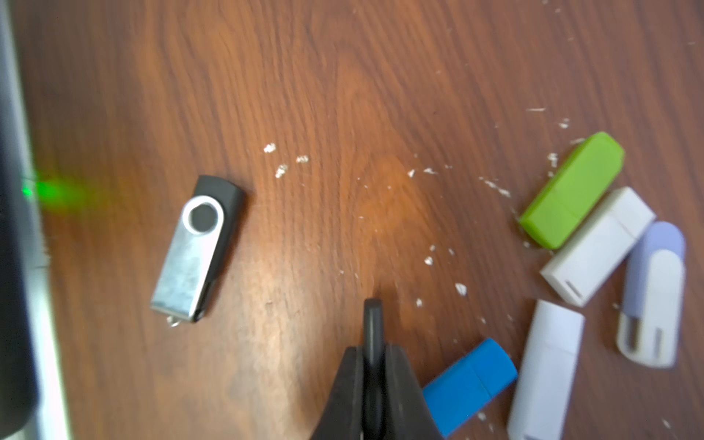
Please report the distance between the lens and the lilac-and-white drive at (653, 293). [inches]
Looks like 4.2 in.
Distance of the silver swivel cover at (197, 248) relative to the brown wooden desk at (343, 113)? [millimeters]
roughly 83 mm
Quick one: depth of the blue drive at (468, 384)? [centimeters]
About 9.8 cm from the camera.
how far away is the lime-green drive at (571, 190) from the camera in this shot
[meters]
I'd say 0.111 m.
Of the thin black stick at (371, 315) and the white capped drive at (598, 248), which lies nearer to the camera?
The nearer one is the thin black stick.
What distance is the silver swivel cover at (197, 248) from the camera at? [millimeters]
Roughly 98 mm.
